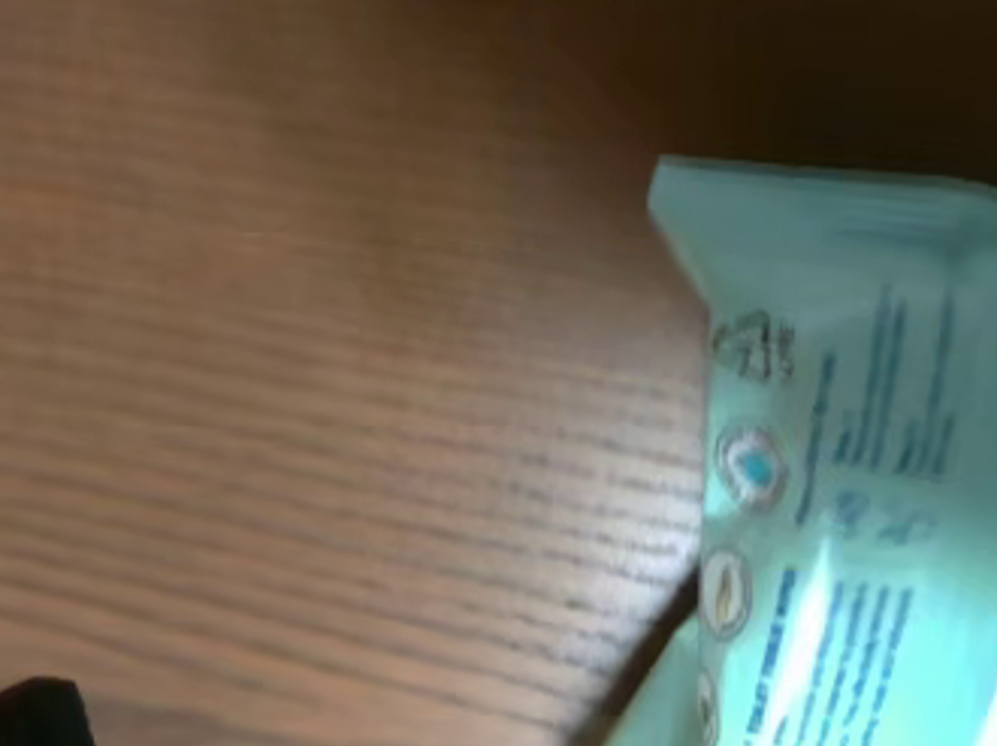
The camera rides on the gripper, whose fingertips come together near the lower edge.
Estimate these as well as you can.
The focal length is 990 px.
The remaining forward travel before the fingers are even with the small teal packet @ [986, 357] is 4 centimeters.
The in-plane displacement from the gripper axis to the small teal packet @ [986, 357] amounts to 6 centimeters right and 2 centimeters up.
